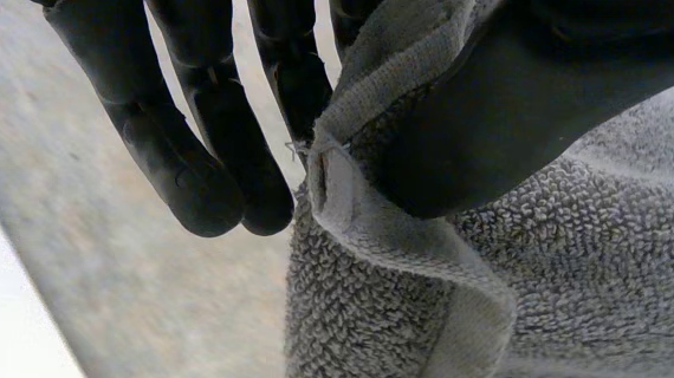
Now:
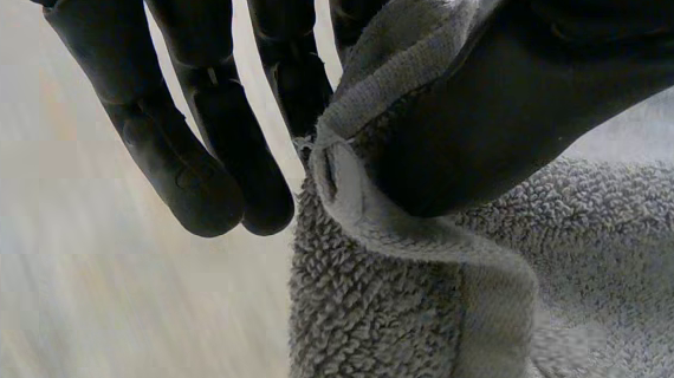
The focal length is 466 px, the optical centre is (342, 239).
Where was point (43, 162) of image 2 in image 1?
[82, 72]
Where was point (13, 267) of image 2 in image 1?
[63, 155]
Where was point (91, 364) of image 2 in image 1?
[123, 233]
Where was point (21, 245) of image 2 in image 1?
[68, 138]
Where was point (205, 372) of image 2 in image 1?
[209, 245]
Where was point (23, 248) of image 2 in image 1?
[69, 141]
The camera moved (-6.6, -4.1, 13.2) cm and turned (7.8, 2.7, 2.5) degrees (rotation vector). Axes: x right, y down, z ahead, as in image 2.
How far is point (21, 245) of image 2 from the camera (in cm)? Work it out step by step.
Match in image 1: (68, 138)
Lens distortion: small
With the camera's turn undone = (68, 138) rotated by (-7.8, -2.7, -2.5) degrees = (40, 213)
Shift in y = 213 − 245 = -32 px
Pixels from centre = 213 − 239 = -26 px
Depth = (focal length × move down − pixels from centre × move ahead) ÷ shift = (466 × (-4.1) − (-26) × 13.2) ÷ (-32) = (-1910.6 − (-343.2)) ÷ (-32) = -1567.4 ÷ (-32) = 49.0 cm
